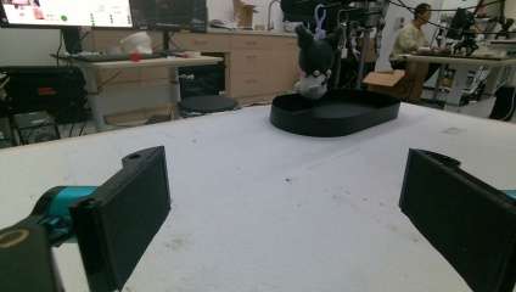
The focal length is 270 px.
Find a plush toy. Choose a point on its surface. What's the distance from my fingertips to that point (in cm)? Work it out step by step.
Where the fingertips would meet: pixel (280, 163), depth ≈ 11.4 cm
Plush toy: pixel (318, 49), depth ≈ 45.8 cm
Ahead = object depth - fingertip depth = 45.8 - 11.4 = 34.4 cm
Right of the fingertips ≈ 9.5 cm
Down from the fingertips ≈ -17.6 cm
Straight-line distance = sqrt(ahead^2 + right^2 + down^2) = sqrt(34.4^2 + 9.5^2 + (-17.6)^2) = 39.8 cm
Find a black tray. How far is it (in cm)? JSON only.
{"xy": [298, 118], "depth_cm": 39.0}
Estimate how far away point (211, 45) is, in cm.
264.0
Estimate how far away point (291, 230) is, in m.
0.200
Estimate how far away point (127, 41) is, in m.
1.625
